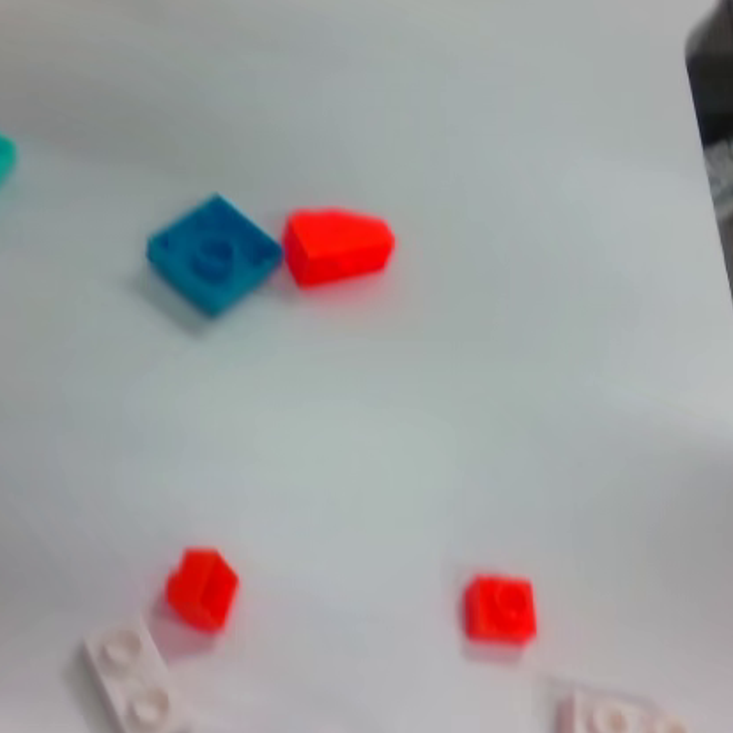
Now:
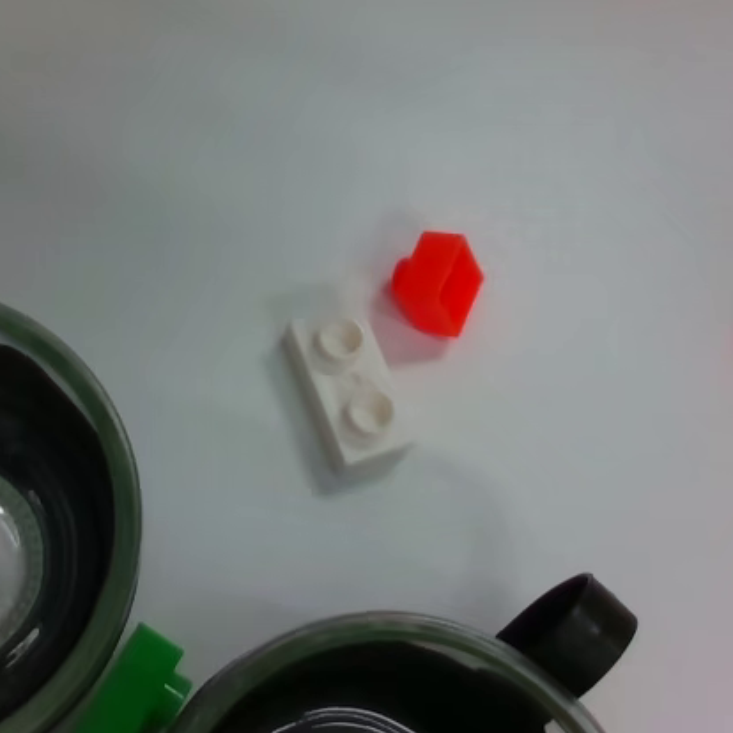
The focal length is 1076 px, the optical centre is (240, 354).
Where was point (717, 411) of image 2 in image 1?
[435, 665]
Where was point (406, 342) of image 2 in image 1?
[181, 638]
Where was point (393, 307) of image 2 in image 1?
[170, 608]
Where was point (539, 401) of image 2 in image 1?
[293, 675]
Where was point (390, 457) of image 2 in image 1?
out of view
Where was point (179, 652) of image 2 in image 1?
out of view
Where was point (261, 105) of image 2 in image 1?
[51, 458]
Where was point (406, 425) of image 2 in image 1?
[182, 712]
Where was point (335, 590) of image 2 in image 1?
out of view
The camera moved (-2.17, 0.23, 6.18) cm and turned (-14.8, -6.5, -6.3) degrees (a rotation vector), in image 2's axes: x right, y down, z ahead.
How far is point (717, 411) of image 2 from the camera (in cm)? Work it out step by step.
Same point in image 1: (435, 665)
Lens distortion: small
With the camera's turn undone = (435, 665) rotated by (14.8, 6.5, 6.3) degrees = (533, 409)
Shift in x = 533 - 717 = -184 px
Pixels from centre = 533 - 240 = 293 px
Depth = (focal length × move right - pixels from centre × move ahead) / shift = (1076 × (-2.17) - 293 × 6.18) / (-184) = (-2334.92 - 1810.74) / (-184) = -4145.66 / (-184) = 22.5 cm
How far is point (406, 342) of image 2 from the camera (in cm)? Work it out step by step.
Same point in image 1: (181, 638)
Lens distortion: small
With the camera's turn undone = (181, 638) rotated by (14.8, 6.5, 6.3) degrees = (289, 353)
Shift in x = 289 - 406 = -117 px
Pixels from centre = 289 - 240 = 49 px
Depth = (focal length × move right - pixels from centre × move ahead) / shift = (1076 × (-2.17) - 49 × 6.18) / (-117) = (-2334.92 - 302.82) / (-117) = -2637.74 / (-117) = 22.5 cm
